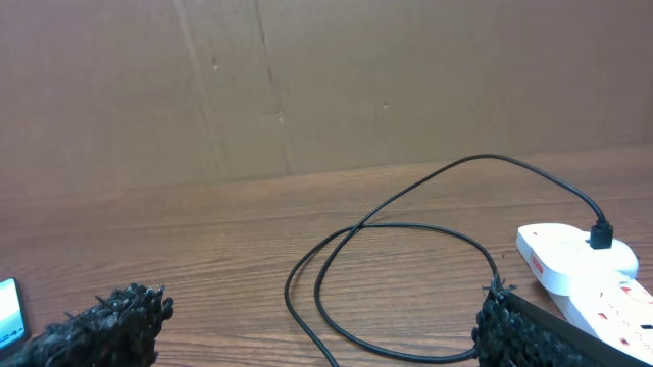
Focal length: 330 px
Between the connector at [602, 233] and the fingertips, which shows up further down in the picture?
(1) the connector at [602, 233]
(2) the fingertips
2
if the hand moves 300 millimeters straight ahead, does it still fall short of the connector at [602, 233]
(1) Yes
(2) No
2
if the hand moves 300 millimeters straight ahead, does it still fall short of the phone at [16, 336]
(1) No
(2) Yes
1
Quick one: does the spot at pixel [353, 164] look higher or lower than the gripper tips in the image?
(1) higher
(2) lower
1
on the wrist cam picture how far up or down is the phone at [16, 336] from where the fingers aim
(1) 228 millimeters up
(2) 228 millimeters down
2
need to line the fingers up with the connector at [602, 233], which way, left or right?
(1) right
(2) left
1
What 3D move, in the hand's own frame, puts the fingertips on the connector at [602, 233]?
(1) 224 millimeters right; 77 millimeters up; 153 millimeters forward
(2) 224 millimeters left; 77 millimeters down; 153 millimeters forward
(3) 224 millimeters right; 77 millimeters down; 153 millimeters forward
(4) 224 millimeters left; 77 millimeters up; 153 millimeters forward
3
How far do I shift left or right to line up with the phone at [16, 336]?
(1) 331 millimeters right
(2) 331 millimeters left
2
